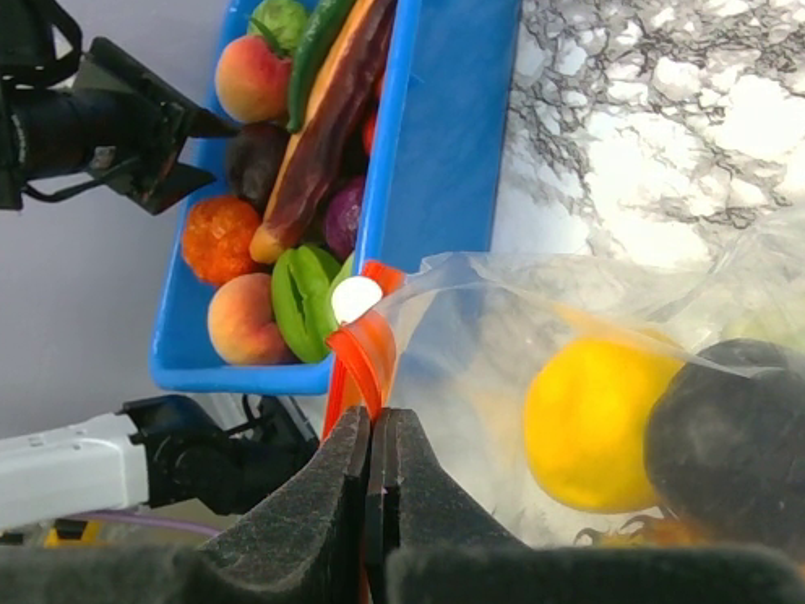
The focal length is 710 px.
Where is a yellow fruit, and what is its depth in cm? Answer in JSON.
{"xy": [596, 388], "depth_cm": 24.5}
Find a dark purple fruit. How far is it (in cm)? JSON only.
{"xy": [763, 434], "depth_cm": 19.7}
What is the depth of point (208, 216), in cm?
58.0
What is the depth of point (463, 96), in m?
0.485
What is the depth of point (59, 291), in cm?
73.2
